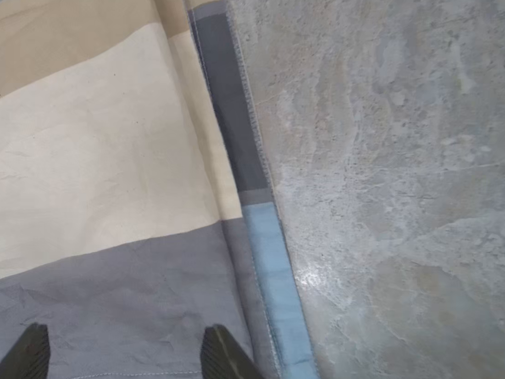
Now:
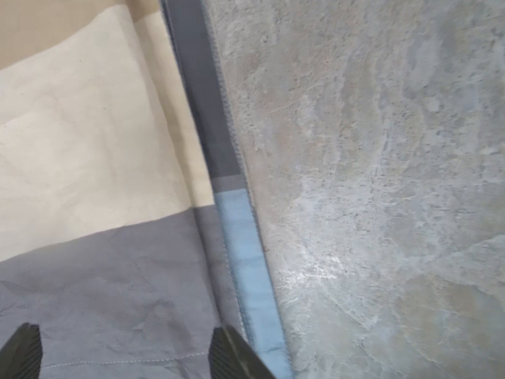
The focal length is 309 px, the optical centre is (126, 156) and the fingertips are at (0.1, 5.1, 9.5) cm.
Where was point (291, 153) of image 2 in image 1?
[271, 144]
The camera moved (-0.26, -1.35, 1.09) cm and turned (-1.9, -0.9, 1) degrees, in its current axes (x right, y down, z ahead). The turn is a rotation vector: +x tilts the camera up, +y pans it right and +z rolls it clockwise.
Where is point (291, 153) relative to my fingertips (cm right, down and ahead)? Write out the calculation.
Same point in image 1: (271, 144)
Lens distortion: small
Without the rotation = (271, 144) rotated by (1.9, 0.9, -1) degrees = (277, 131)
Disparity in y = 131 - 153 = -22 px
Pixels from centre = 131 - 156 = -25 px
Depth = (focal length · move down - pixels from centre · move ahead) / disparity = (309 · (-1.35) - (-25) · 1.09) / (-22) = (-417.15 - (-27.25)) / (-22) = -389.9 / (-22) = 17.7 cm
Right of the camera = (x - centre x) · depth / focal length = (291 - 126) · 17.7 / 309 = 9.5 cm
Down from the camera = (y - centre y) · depth / focal length = (153 - 156) · 17.7 / 309 = -0.2 cm
Offset = (right, down, depth) - fingertips = (9.5, -0.2, 17.7) - (0.1, 5.1, 9.5) = (9.4, -5.3, 8.2) cm
Would closing now pinch that exact spot? no
